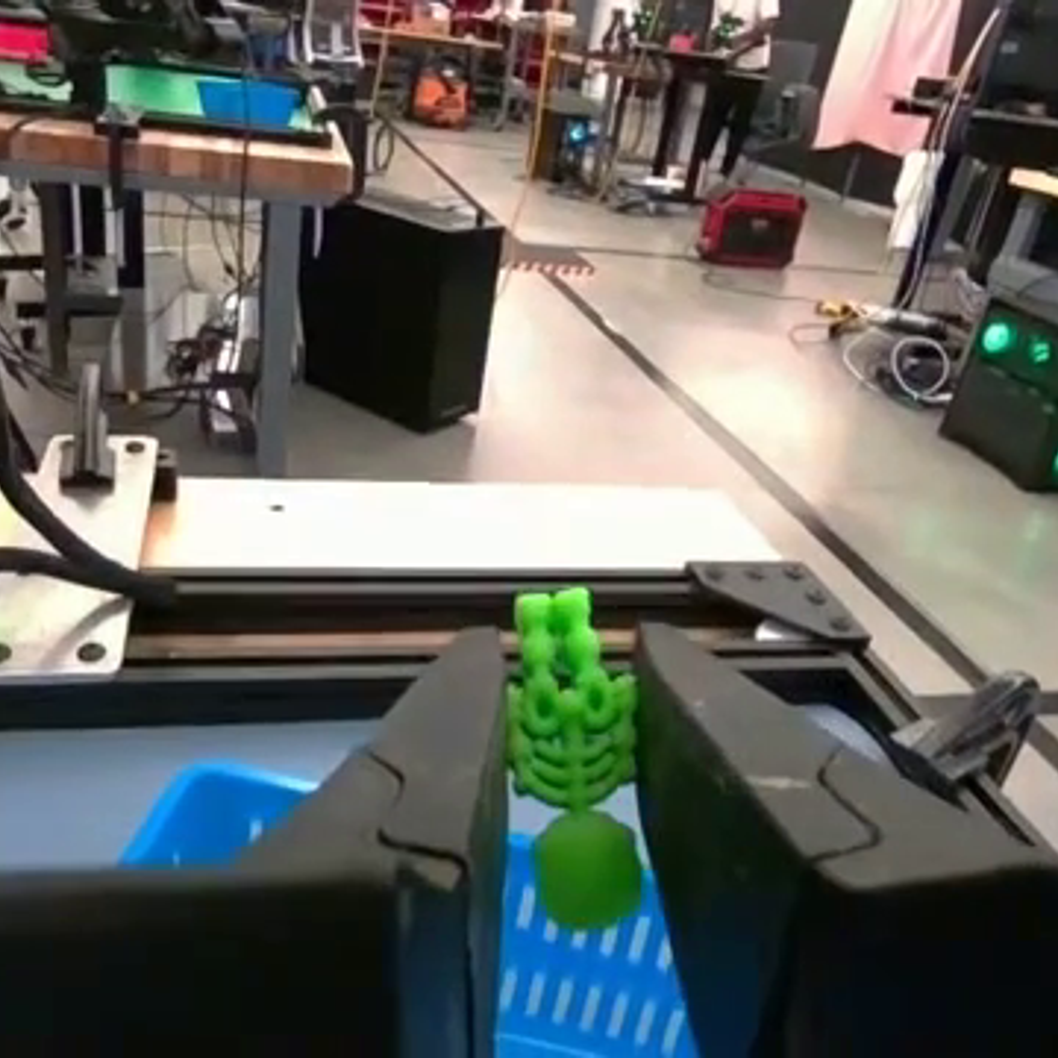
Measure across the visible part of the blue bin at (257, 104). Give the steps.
True size ≈ 16.4 cm
Edges: (201, 104), (298, 104)
Size in pixels = 298 - 201 = 97 px
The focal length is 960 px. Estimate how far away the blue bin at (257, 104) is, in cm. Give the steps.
Depth = focal length * true size / size in pixels = 960 * 16.4 / 97 = 162.3 cm
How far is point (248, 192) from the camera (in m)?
1.465
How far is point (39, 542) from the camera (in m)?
0.370
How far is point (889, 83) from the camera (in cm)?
514.0
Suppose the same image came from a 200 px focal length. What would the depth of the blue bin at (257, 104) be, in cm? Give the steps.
Depth = focal length * true size / size in pixels = 200 * 16.4 / 97 = 33.8 cm
